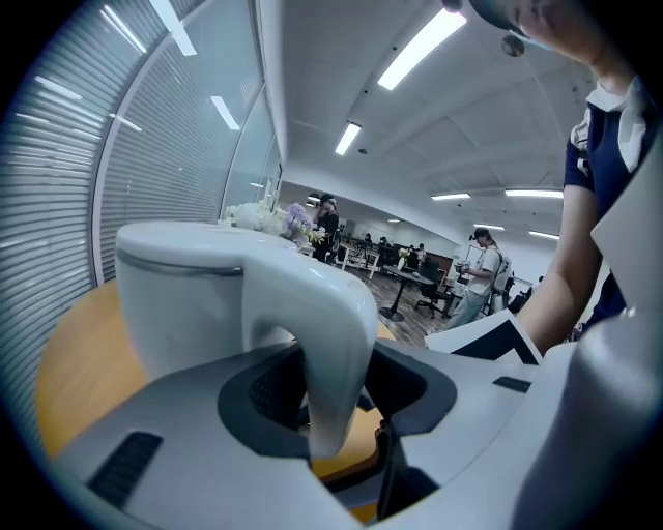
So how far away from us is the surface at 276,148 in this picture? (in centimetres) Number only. 224.7
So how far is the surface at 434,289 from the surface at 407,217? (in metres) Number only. 2.817
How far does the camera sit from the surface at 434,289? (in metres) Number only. 2.903
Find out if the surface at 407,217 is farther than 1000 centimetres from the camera no
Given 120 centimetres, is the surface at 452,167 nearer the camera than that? no
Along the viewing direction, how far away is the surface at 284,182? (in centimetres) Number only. 400.1
